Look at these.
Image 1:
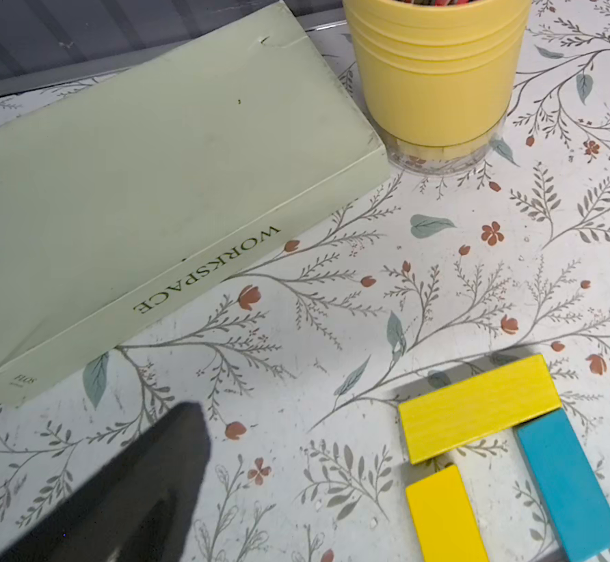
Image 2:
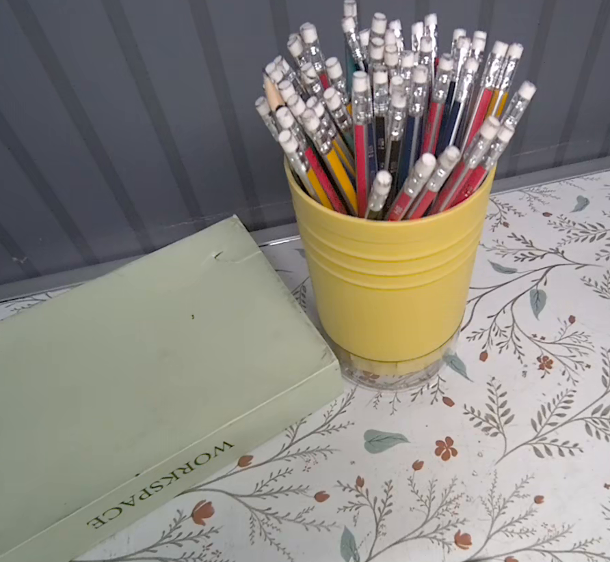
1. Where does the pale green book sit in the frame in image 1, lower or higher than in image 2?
higher
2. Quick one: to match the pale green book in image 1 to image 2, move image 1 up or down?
down
